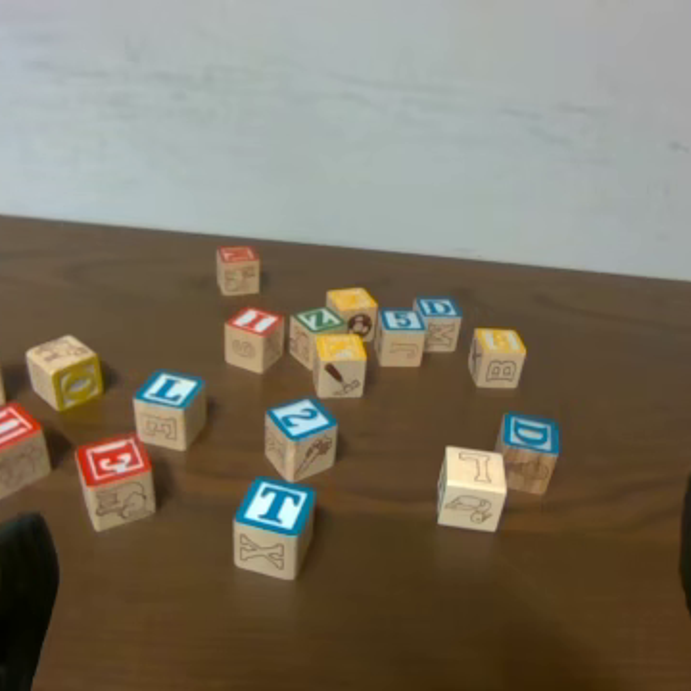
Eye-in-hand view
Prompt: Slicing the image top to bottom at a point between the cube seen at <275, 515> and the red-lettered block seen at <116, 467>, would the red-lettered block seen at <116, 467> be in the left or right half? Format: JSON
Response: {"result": "left"}

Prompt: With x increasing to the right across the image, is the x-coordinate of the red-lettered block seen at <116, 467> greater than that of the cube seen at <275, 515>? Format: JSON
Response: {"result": "no"}

